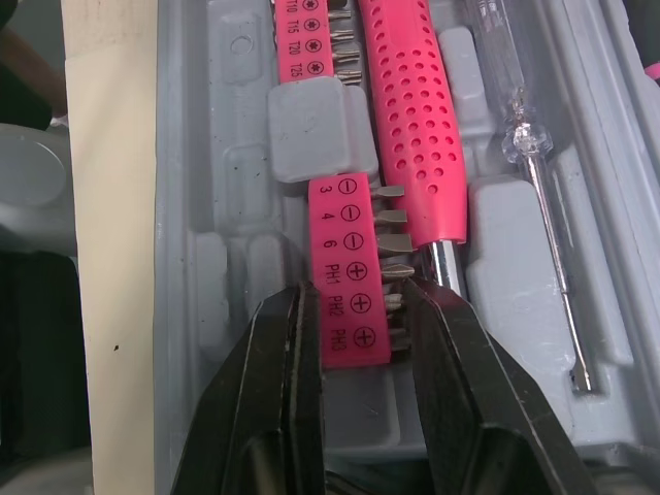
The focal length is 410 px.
### Find how much deeper point x=147, y=116 is than the pink bit strip at x=345, y=268 in this image.
4.1 centimeters.

### Camera distance of point x=476, y=29?
12.2 centimeters.

### At what distance from the camera does point x=360, y=142 appear?
11.2 centimeters.

### Determine whether point x=316, y=314 is located at a distance greater than 10 centimeters from the camera. Yes or no?
No.

### Tell me the distance between the camera and point x=503, y=125.
11.4 centimeters.

### What is the depth value of point x=539, y=41?
11.5 centimeters.

### Quick one: depth of point x=590, y=132?
10.5 centimeters.

